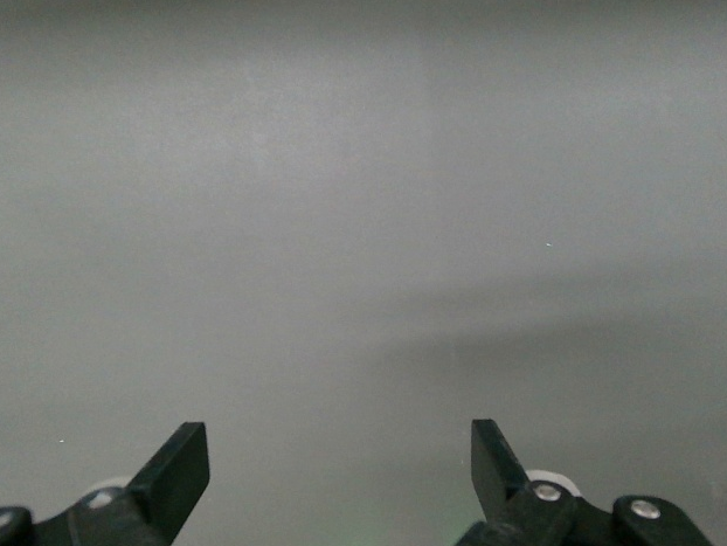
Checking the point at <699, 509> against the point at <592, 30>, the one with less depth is the point at <592, 30>.
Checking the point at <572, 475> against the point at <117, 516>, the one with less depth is the point at <117, 516>.
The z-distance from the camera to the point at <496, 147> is 561 mm.
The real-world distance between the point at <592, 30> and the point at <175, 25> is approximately 498 mm.
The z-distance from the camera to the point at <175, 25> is 545 mm.
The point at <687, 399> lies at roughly 611 mm from the camera.
